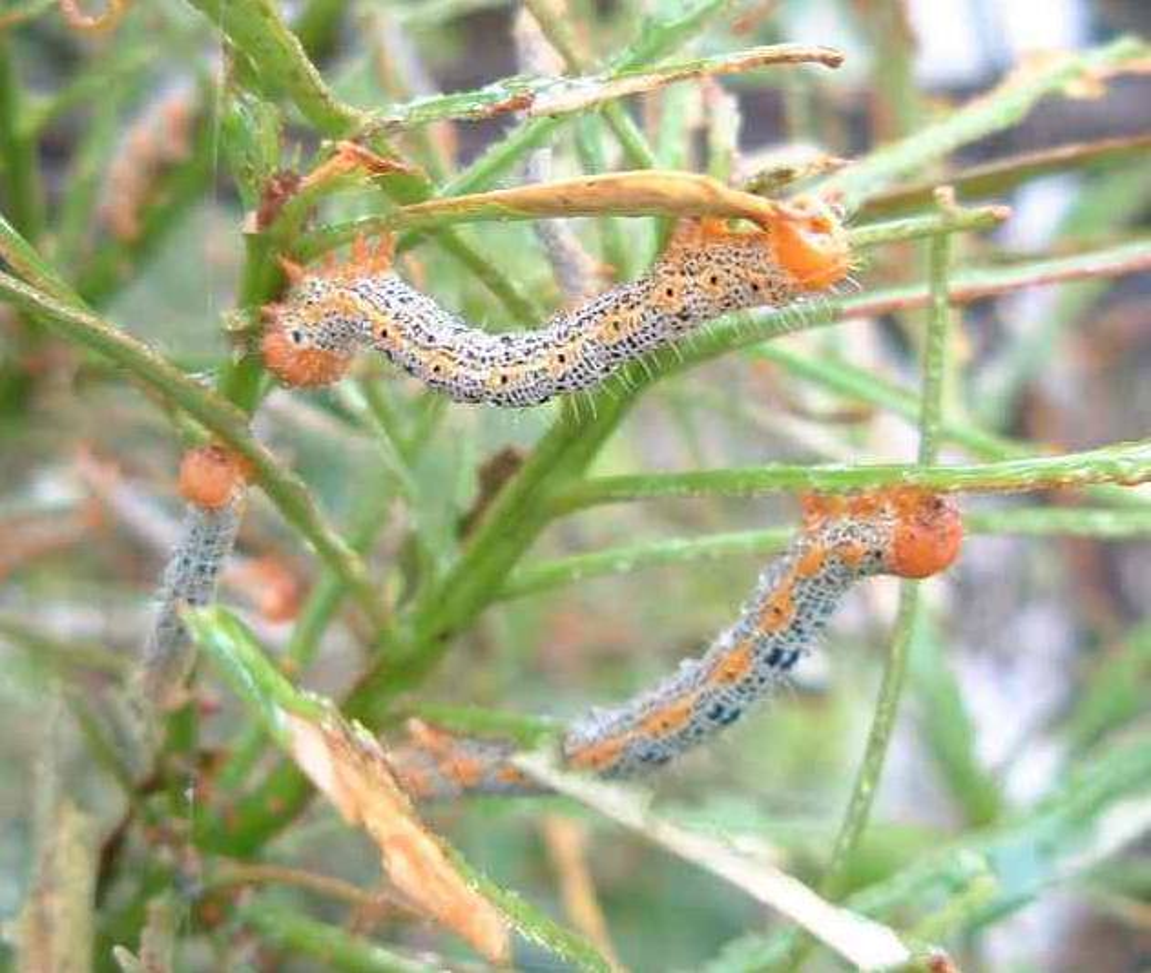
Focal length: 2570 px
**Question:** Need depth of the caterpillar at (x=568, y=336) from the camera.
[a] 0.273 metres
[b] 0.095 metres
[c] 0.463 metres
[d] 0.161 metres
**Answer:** [b]

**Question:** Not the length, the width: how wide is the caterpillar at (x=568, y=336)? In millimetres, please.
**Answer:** 3 millimetres

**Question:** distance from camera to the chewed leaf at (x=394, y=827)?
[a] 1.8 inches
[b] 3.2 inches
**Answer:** [b]

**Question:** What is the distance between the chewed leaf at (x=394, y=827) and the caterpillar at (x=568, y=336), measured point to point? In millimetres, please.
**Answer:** 21 millimetres

